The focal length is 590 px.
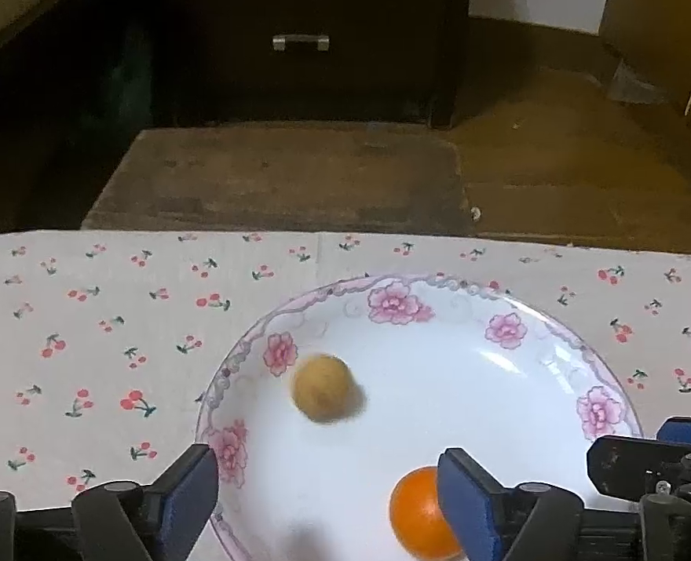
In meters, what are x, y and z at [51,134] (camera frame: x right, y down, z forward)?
(-0.336, -0.174, 0.605)

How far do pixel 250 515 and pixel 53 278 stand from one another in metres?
0.213

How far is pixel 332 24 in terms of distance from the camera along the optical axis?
912mm

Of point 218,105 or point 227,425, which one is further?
point 218,105

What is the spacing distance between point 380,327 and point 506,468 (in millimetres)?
93

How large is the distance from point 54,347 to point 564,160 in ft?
3.130

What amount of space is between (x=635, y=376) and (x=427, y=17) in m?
0.791

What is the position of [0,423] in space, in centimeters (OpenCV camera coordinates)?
(-17.1, 6.8, 24.9)

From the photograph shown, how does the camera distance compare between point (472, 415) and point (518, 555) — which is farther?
point (472, 415)

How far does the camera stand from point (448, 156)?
477 millimetres

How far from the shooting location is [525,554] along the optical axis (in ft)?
0.252

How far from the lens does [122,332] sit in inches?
11.99

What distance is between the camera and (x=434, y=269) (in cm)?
34.4

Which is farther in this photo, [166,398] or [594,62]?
[594,62]

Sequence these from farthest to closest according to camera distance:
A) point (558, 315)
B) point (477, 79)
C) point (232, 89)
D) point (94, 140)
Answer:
1. point (477, 79)
2. point (232, 89)
3. point (94, 140)
4. point (558, 315)

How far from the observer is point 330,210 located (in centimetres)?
40.9

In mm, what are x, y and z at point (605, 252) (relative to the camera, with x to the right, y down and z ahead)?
(172, -21, 365)

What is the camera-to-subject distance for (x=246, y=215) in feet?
1.314

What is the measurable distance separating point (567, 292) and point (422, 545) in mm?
197

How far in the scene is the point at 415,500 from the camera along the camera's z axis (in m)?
0.200

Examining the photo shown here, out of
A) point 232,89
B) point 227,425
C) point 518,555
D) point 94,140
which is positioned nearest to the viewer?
point 518,555

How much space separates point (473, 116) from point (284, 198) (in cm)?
79.7

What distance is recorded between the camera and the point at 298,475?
0.772ft
